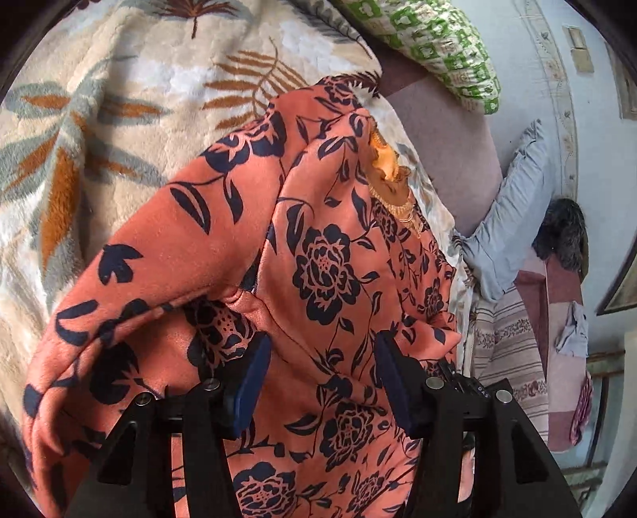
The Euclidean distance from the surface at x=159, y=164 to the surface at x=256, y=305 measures 0.098 m.
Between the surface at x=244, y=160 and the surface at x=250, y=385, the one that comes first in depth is the surface at x=250, y=385.
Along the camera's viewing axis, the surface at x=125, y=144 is 0.093 m out.
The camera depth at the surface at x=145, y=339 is 0.086 m.
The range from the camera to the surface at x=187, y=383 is 0.090 m.
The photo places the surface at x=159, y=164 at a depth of 0.113 m.
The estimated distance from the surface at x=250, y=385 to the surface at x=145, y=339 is 0.051 m.
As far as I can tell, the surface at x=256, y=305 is 0.126 m from the camera.
